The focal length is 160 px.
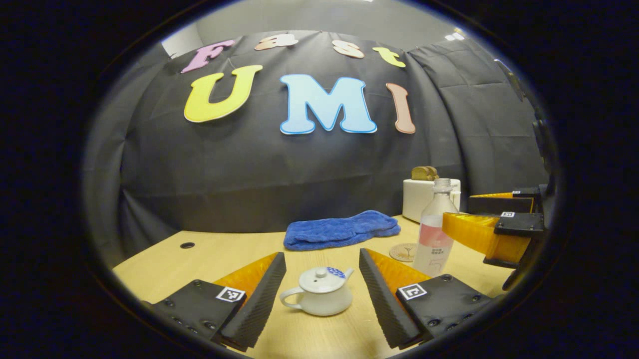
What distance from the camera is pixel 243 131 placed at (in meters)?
0.505

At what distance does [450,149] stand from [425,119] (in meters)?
0.241

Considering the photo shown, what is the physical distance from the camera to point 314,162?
0.554 m

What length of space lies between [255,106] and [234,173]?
303mm

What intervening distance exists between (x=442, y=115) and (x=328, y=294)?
1.037 m

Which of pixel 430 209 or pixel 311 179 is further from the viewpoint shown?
pixel 311 179

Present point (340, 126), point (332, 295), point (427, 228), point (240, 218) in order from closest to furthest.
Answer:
point (332, 295) < point (427, 228) < point (240, 218) < point (340, 126)

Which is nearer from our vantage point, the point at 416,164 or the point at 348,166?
the point at 348,166

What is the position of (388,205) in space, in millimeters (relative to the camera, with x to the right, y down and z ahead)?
(288, 99, 614)

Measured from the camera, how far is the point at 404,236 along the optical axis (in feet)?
1.357

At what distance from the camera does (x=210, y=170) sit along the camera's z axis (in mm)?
480

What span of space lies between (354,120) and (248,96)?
1.440 ft

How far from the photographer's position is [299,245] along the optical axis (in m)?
0.403

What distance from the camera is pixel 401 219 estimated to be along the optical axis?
571 millimetres

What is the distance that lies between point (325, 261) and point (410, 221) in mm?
397

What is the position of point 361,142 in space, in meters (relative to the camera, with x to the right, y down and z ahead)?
(0.163, -0.183, 0.579)

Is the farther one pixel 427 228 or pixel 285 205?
pixel 285 205

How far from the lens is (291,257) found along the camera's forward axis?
0.356 meters

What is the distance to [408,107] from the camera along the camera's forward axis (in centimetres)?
61.2

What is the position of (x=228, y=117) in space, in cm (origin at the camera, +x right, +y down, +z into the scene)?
(-34.5, -29.2, 49.0)

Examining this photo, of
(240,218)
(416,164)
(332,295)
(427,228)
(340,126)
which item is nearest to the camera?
(332,295)

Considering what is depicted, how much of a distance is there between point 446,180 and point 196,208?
72.7cm

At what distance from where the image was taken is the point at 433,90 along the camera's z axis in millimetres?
603
